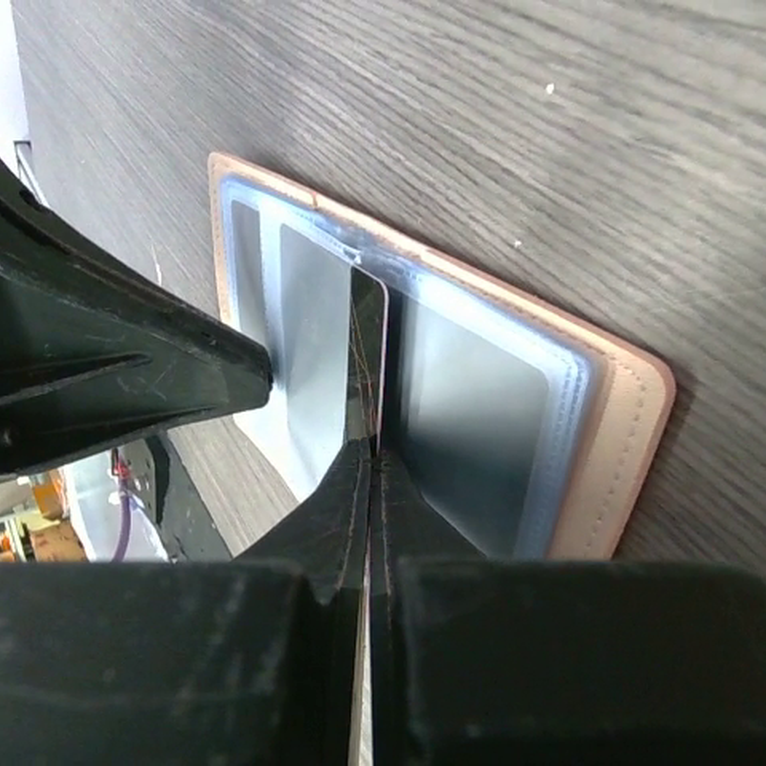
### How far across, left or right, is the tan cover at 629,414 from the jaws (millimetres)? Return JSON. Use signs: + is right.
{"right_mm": 42}

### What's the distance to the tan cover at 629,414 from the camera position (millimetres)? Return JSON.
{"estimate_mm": 99}

